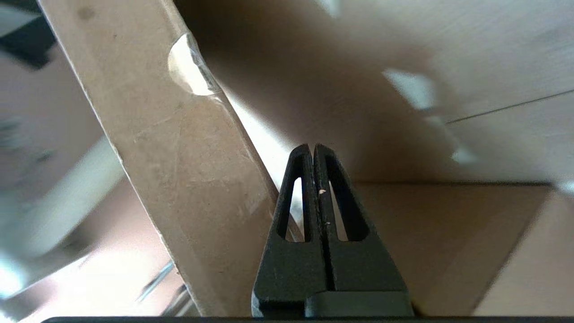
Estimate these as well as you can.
The surface at (111, 23) has a depth from the camera of 0.116m.
Looking through the camera, the surface at (104, 15) is about 0.116m away.
The real-world distance between the surface at (111, 23) and the surface at (104, 15) is approximately 0.004m.
The range from the camera to the surface at (134, 20) is 0.117m.
